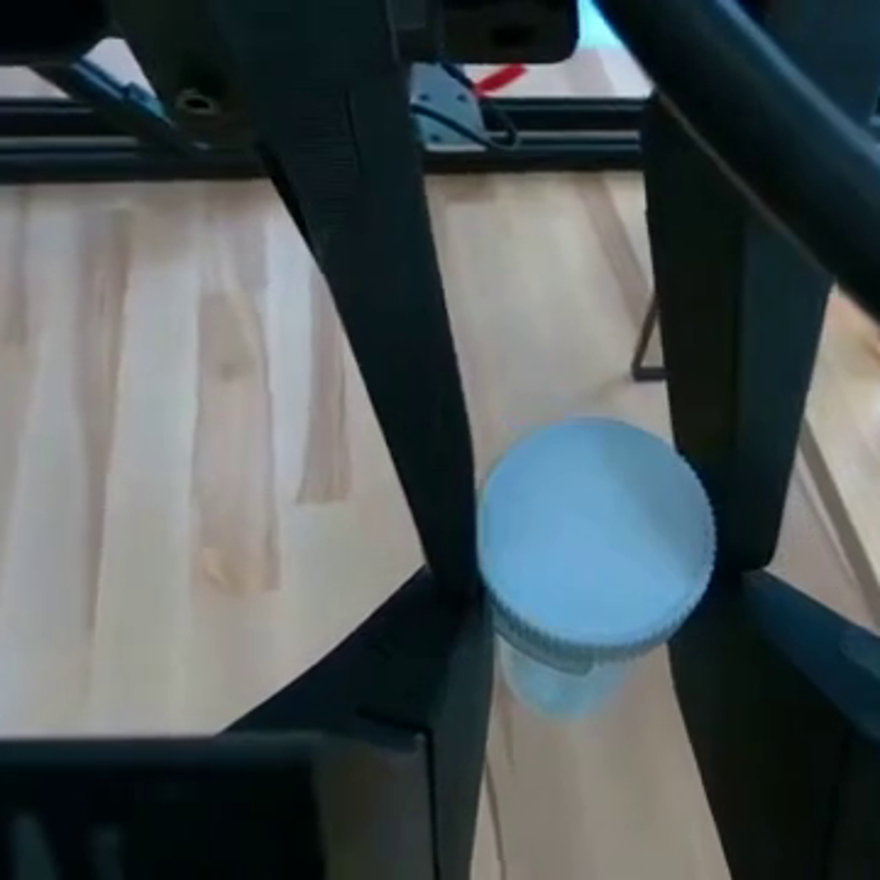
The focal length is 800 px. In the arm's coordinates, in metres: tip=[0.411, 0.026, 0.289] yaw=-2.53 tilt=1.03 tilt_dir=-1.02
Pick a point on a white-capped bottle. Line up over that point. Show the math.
White-capped bottle: pixel (595, 551)
Spot straight below the gripper: (599, 568)
Gap right in the image ~ -0.005 m
Gap up in the image ~ -0.010 m, after correcting for the viewing angle (in raw pixels, the point is above the landing spot)
Image right, in the arm's axes = (cos(yaw), sin(yaw)) = (cos(-2.53), sin(-2.53)) = (-0.819, -0.574)
Image up, in the arm's axes = (-sin(yaw), cos(yaw)) = (0.574, -0.819)
Move = gap right * image right + gap up * image up = -0.005 * (-0.819, -0.574) + (-0.010) * (0.574, -0.819) = (-0.002, 0.011) m
New position = tip + move = (0.411, 0.026) + (-0.002, 0.011) = (0.409, 0.037) m
Distance to move = sqrt((-0.002)**2 + 0.011**2) = 0.011 m
Lined up before moving (within 0.02 m)? 0.011 < 0.02, so yes
